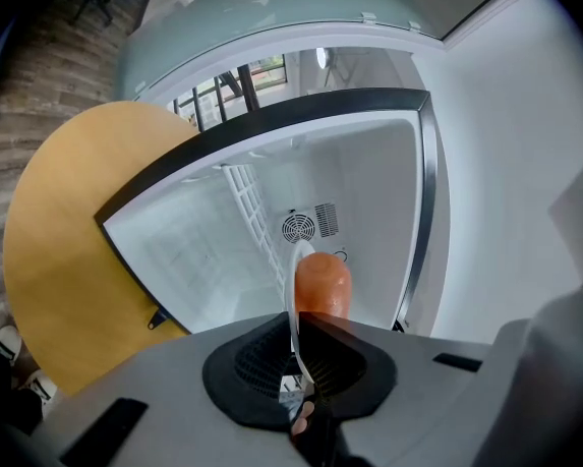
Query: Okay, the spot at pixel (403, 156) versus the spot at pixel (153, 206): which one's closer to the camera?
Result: The spot at pixel (403, 156) is the nearer one.
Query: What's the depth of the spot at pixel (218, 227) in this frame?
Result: Roughly 36.2 cm from the viewpoint.
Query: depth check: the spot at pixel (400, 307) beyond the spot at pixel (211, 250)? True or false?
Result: false
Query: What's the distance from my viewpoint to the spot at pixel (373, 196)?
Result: That's 21.7 cm.
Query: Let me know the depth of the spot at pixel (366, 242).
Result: Looks like 29.4 cm.
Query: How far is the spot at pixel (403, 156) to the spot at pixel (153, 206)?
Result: Looks like 38.1 cm.
